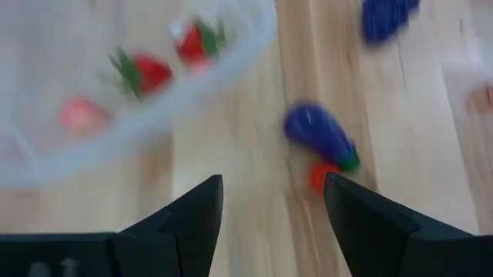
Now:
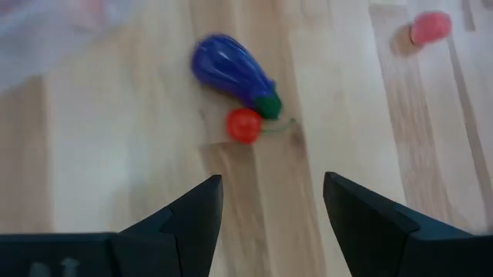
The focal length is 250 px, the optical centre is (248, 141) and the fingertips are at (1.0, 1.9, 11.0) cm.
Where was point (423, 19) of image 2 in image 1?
out of view
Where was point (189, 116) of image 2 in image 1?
[278, 167]
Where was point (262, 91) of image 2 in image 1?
[341, 148]
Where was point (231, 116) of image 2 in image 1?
[313, 169]
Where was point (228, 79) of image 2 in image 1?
[314, 139]
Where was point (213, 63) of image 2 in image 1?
[302, 127]
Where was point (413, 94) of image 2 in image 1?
[490, 150]
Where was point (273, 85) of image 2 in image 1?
[352, 142]
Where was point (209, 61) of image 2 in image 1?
[299, 125]
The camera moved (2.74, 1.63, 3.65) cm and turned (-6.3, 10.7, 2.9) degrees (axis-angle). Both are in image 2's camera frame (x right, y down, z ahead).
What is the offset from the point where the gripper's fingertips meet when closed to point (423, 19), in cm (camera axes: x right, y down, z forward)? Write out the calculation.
In image 1: out of view, so can't triangulate
Estimated depth ≈ 23.9 cm
Right of the camera ≈ 16.9 cm
Down from the camera ≈ -11.8 cm
From the fingertips = (right, down, depth) - fingertips = (16.9, -11.8, 23.9) - (1.0, 1.9, 11.0) = (15.9, -13.7, 12.9) cm
Between the fingers? no
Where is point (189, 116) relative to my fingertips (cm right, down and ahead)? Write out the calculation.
In image 1: (278, 167)
Lens distortion: small
With the camera's turn undone = (278, 167) rotated by (6.3, -10.7, -2.9) degrees = (232, 139)
Shift in x = 232 - 189 = 43 px
Pixels from centre = 232 - 248 = -16 px
Depth = (focal length × move right - pixels from centre × move ahead) / shift = (250 × 2.74 - (-16) × 3.65) / 43 = (685 - (-58.4)) / 43 = 743.4 / 43 = 17.3 cm
Right of the camera = (x - centre x) × depth / focal length = (189 - 248) × 17.3 / 250 = -4.1 cm
Down from the camera = (y - centre y) × depth / focal length = (116 - 141) × 17.3 / 250 = -1.7 cm
From the fingertips = (right, down, depth) - fingertips = (-4.1, -1.7, 17.3) - (1.0, 1.9, 11.0) = (-5.1, -3.6, 6.3) cm
Between the fingers? no
